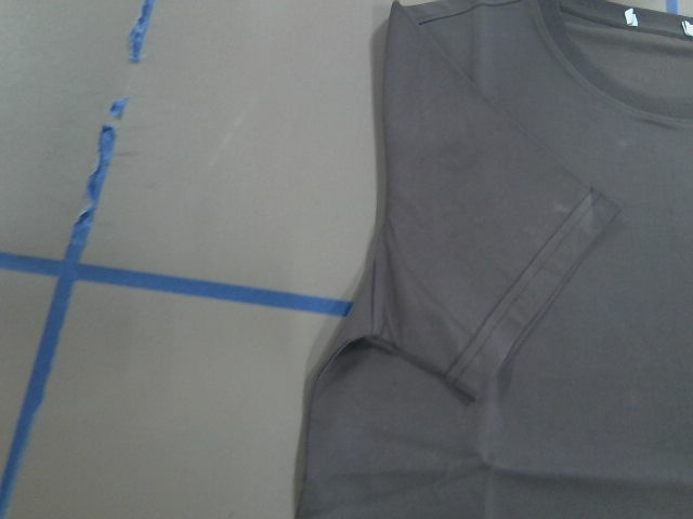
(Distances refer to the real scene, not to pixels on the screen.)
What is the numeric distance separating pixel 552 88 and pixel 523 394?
0.223 meters

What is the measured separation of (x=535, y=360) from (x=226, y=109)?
0.253 metres

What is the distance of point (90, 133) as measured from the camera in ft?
1.032

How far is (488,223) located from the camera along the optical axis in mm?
331

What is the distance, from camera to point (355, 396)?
290 mm

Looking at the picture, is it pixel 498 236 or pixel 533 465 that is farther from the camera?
pixel 498 236

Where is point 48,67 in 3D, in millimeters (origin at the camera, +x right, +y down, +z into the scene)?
(-192, -126, 323)

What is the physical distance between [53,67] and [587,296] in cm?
37.5

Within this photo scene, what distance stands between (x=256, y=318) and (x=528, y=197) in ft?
0.646

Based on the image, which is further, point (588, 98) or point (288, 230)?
point (588, 98)

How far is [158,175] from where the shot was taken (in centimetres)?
31.3

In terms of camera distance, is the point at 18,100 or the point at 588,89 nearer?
the point at 18,100

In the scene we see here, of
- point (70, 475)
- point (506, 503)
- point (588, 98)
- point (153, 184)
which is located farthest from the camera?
point (588, 98)

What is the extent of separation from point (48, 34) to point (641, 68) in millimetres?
427

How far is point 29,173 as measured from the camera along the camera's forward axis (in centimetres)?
30.3

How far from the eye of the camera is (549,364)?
309 millimetres

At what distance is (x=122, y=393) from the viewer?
0.905ft

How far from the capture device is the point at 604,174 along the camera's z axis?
1.161ft

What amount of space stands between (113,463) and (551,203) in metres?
0.309

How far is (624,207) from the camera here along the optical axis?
348 millimetres

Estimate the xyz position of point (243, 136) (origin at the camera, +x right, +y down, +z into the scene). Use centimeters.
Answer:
(-6.7, -8.2, 32.7)

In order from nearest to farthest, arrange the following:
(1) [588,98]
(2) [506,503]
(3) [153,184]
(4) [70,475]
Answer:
(4) [70,475] → (2) [506,503] → (3) [153,184] → (1) [588,98]

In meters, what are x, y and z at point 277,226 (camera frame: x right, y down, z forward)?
(-0.043, -0.022, 0.314)
